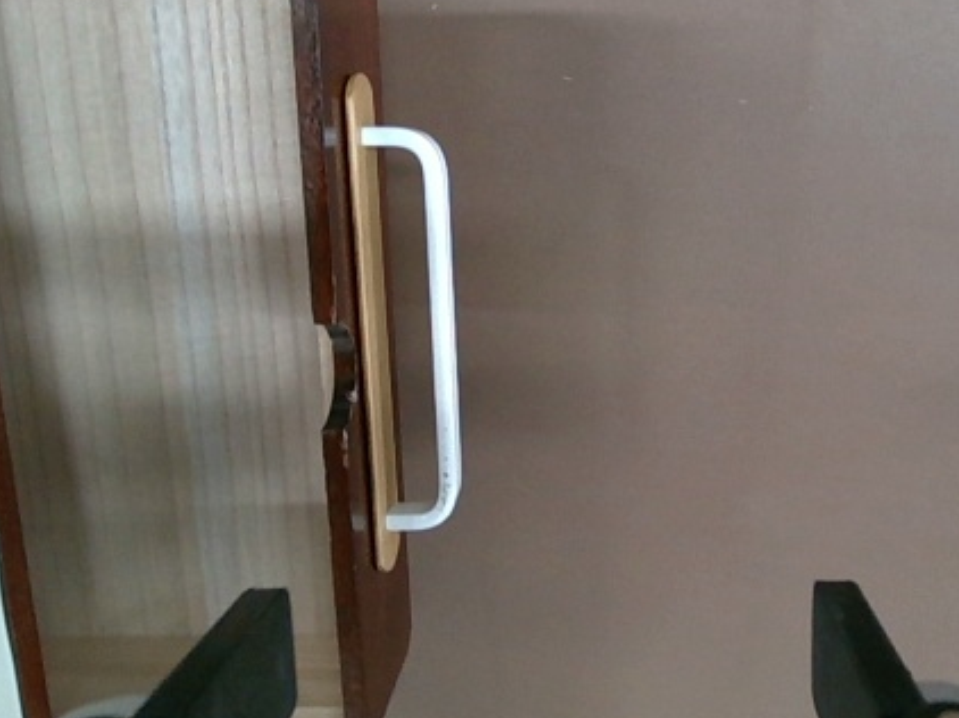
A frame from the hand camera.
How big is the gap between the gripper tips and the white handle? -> 0.219m.
